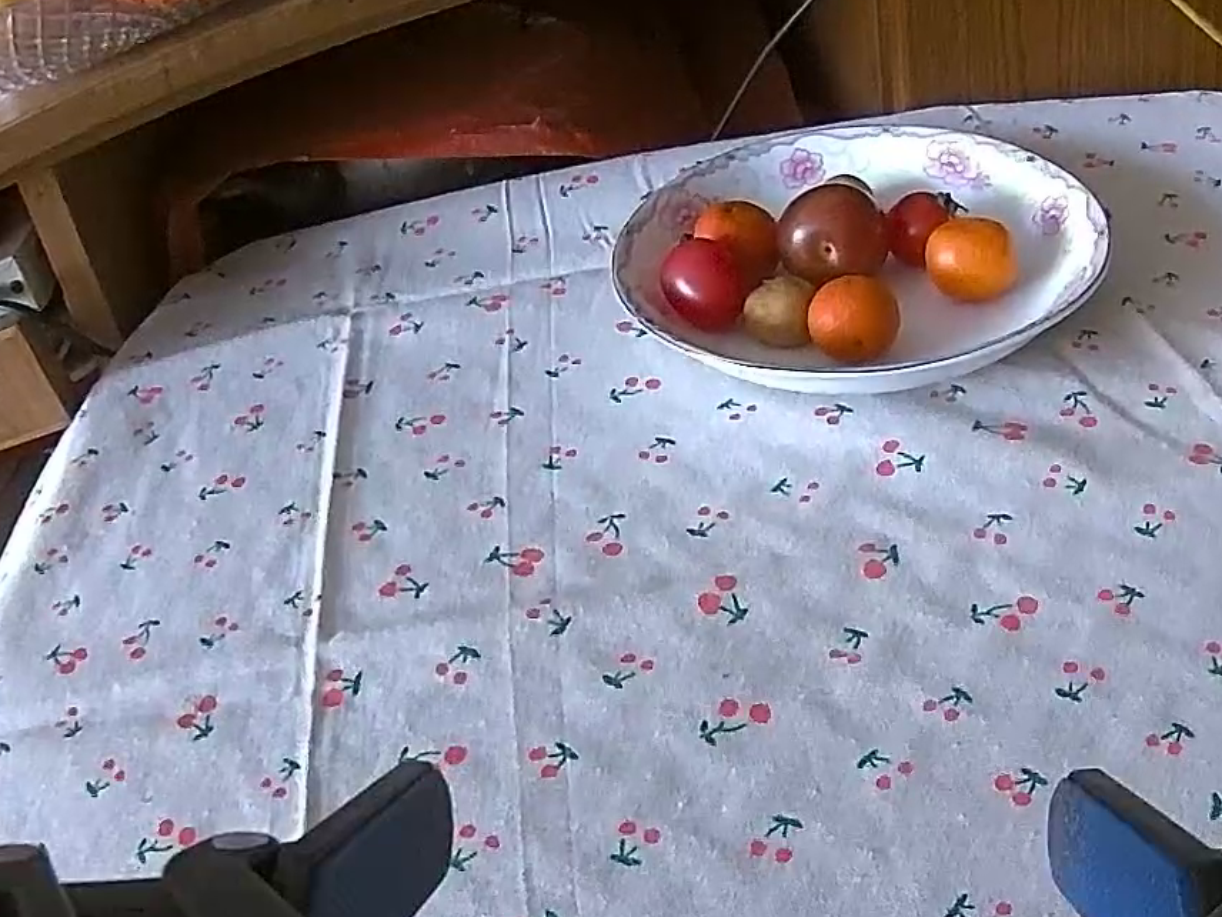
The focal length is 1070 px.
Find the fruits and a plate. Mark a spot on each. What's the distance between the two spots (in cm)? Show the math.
Fruits: pixel (834, 232), depth ~ 36.7 cm
Plate: pixel (1059, 229), depth ~ 38.0 cm
Offset in the image plane ~ 8.8 cm
Depth offset = 38.0 - 36.7 = 1.3 cm
Total distance = sqrt(offset in the image plane**2 + depth offset**2) = sqrt(8.8**2 + 1.3**2) = 8.9 cm
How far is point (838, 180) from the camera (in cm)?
41.4
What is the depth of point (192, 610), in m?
0.309
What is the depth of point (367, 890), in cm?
11.1
